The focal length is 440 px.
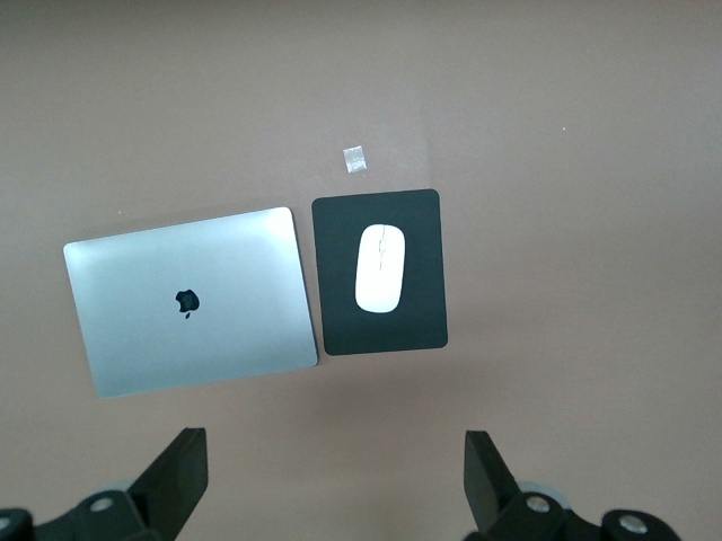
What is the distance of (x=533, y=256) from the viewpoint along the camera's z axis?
0.563m

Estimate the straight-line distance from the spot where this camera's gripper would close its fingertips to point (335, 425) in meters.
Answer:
0.450

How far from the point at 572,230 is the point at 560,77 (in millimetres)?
191

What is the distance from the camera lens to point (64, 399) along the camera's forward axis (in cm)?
59.4

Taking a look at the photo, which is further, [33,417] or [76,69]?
[33,417]

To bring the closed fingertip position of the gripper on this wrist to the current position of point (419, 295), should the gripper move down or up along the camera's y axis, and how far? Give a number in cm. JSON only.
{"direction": "up", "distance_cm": 3.6}

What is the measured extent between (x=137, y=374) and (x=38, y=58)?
0.423 metres

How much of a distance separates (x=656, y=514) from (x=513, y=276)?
0.387 meters

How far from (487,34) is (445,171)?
0.175 meters

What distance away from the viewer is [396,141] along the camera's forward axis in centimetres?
55.1

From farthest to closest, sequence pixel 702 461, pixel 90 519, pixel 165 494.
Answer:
pixel 702 461
pixel 165 494
pixel 90 519

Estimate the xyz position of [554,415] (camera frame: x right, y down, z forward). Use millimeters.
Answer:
(255, 188, 583)

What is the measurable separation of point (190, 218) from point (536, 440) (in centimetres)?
54.7

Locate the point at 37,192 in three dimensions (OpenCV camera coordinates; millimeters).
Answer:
(-427, -109, 566)

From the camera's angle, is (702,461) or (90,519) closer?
(90,519)

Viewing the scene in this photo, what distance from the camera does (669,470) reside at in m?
0.588

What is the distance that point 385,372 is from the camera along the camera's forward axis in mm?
582

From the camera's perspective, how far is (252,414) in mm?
591

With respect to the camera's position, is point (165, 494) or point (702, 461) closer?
point (165, 494)

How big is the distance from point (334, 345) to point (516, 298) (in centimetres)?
24.5

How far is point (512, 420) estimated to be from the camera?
585 millimetres

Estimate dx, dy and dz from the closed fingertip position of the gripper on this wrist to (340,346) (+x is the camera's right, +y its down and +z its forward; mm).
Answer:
(-22, 32, 415)

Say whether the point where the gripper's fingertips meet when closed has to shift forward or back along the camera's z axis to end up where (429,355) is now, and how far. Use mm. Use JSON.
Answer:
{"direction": "forward", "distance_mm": 414}

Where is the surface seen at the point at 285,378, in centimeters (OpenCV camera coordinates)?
(-10.5, 13.8, 58.5)

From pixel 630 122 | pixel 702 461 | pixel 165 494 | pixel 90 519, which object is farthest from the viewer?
pixel 702 461

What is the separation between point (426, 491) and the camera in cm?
59.8

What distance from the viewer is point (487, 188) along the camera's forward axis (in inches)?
21.85
